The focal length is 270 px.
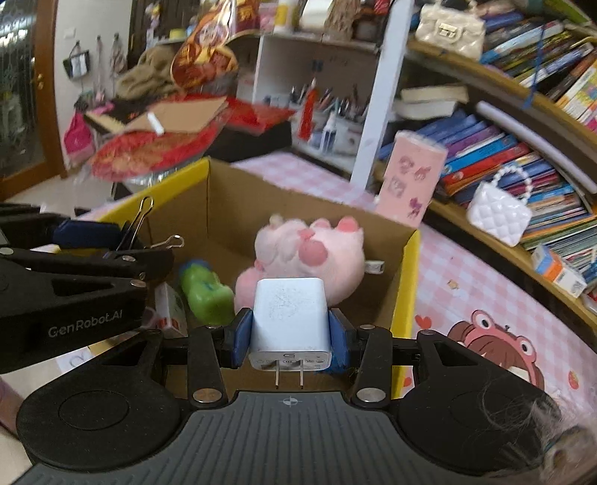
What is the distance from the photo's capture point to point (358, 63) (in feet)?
2.308

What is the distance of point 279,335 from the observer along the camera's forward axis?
12.5 centimetres

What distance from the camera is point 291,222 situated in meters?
0.259

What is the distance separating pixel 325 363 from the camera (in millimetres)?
124

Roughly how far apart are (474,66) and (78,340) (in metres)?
0.567

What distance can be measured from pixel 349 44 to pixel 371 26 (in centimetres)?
7.5

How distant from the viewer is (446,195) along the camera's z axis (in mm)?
496

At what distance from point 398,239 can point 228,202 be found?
0.613 ft

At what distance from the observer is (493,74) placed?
0.996ft

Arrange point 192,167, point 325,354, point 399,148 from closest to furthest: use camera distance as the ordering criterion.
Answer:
point 325,354
point 192,167
point 399,148

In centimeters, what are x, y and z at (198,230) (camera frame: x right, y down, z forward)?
(-10.9, -2.1, 32.5)

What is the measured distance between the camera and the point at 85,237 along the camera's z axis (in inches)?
5.62

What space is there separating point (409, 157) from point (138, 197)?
0.351 metres

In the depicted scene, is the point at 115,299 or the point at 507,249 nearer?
the point at 115,299

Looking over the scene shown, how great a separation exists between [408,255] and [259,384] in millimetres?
169

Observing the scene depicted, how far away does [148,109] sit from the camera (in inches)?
28.97

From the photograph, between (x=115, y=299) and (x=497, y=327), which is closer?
(x=115, y=299)

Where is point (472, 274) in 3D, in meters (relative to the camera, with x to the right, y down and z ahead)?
(0.310, 0.046, 0.394)

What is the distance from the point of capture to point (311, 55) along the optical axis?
2.540ft

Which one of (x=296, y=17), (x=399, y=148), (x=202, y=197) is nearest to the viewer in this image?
(x=202, y=197)

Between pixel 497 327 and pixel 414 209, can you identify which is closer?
pixel 497 327

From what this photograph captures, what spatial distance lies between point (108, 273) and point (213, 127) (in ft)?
1.945

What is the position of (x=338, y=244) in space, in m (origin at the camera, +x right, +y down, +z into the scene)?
(0.041, -0.003, 0.225)
